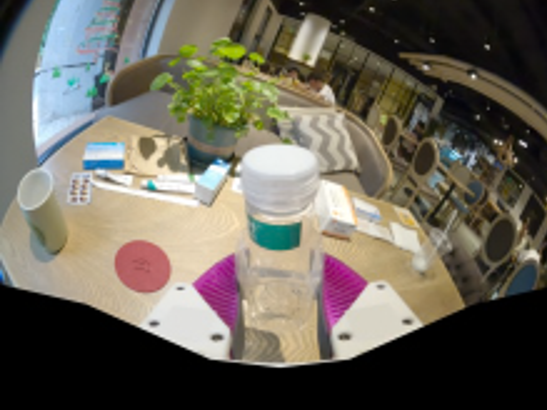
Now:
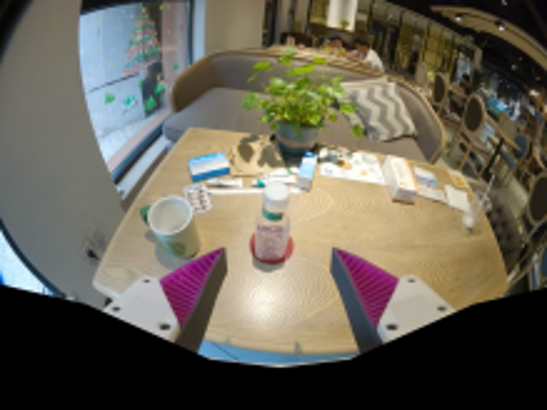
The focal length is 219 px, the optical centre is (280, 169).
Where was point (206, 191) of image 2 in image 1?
[90, 182]
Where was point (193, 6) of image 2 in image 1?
[162, 2]
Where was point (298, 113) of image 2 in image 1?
[214, 108]
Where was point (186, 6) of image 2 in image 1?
[155, 0]
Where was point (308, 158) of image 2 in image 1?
[217, 166]
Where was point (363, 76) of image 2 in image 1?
[310, 103]
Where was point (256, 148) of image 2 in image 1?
[159, 145]
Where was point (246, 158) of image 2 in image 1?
[145, 154]
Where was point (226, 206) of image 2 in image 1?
[105, 204]
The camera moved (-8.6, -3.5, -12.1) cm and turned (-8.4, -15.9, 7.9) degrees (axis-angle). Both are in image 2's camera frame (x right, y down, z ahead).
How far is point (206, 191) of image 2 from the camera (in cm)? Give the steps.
In image 1: (90, 182)
Lens distortion: too large to triangulate
Depth ~ 51.4 cm
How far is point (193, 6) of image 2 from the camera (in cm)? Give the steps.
In image 1: (162, 2)
Lens distortion: too large to triangulate
Depth ~ 128.2 cm
